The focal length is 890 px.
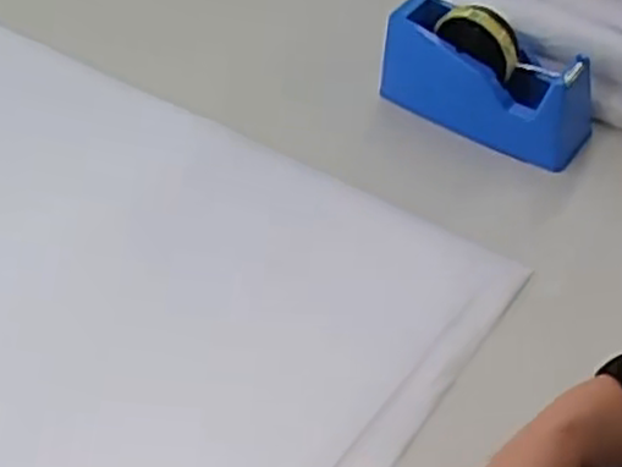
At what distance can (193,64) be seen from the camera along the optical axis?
1.530m

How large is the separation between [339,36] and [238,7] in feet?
0.569

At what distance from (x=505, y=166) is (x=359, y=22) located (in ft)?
2.313

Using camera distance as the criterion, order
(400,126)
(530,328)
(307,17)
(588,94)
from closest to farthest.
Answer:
(530,328), (588,94), (400,126), (307,17)

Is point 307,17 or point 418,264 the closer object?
point 418,264

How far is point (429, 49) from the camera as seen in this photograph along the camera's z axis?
2.833 ft

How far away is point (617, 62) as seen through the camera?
840 millimetres

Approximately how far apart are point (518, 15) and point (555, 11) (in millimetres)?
39

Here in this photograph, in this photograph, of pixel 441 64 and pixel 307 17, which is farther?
pixel 307 17

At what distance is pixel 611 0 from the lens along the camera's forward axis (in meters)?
0.855

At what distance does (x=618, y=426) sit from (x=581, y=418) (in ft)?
0.058

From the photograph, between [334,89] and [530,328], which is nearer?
[530,328]

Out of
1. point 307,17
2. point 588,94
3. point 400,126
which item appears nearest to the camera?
point 588,94

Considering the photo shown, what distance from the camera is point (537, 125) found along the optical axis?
32.61 inches

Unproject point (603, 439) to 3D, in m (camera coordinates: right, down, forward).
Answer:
(0.129, 0.091, 0.386)

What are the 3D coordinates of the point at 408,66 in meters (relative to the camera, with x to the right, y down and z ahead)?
(0.099, -0.170, 0.899)

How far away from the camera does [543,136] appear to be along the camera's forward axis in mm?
834

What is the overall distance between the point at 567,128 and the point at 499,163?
0.243 feet

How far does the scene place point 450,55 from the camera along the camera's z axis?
0.851 meters

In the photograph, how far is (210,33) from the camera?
149.4cm

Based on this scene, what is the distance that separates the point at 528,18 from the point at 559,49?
0.050m

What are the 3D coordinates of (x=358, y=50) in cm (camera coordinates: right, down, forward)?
(8.2, -31.6, 154.1)

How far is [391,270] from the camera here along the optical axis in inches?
31.17
